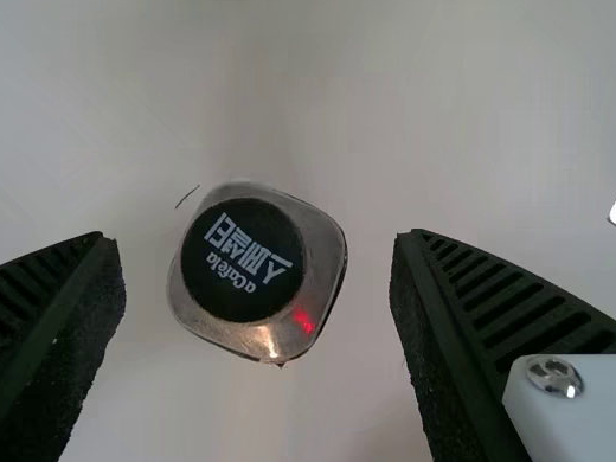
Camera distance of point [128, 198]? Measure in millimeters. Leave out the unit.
306

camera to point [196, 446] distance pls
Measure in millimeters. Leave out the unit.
288

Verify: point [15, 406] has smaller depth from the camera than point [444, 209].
Yes

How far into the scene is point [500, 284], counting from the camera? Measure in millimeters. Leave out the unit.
98

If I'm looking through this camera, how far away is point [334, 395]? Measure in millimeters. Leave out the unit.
295

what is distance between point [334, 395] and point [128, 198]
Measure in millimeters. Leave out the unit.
186

